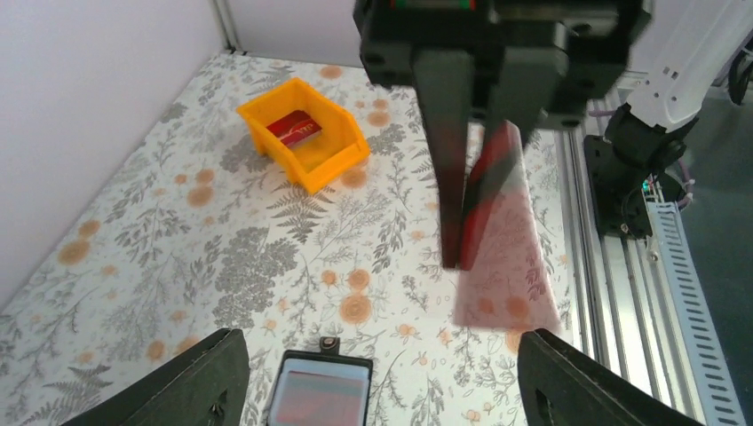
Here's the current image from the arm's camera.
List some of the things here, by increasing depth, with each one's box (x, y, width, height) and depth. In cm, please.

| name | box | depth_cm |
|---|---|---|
| orange plastic bin | [237, 78, 133, 115] | 63.7 |
| red packet | [267, 110, 54, 38] | 64.2 |

